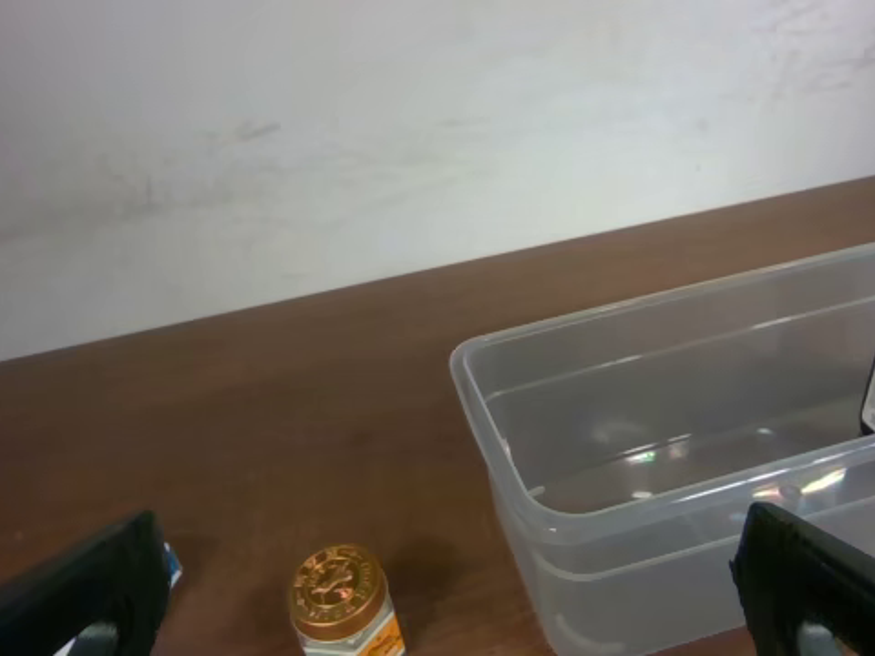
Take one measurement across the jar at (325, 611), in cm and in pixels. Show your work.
True span ~ 3.8 cm
Edges: (292, 621), (386, 594)
Span in pixels = sqrt((386 - 292)**2 + (621 - 594)**2) = 98 px
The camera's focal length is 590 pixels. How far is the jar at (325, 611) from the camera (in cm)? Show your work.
Distance from the camera = focal length * true span / span in pixels = 590 * 3.8 / 98 = 22.9 cm
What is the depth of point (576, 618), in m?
0.226
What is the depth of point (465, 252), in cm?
64.1
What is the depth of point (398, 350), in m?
0.499
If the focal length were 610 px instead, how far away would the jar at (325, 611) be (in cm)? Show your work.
Distance from the camera = focal length * true span / span in pixels = 610 * 3.8 / 98 = 23.7 cm
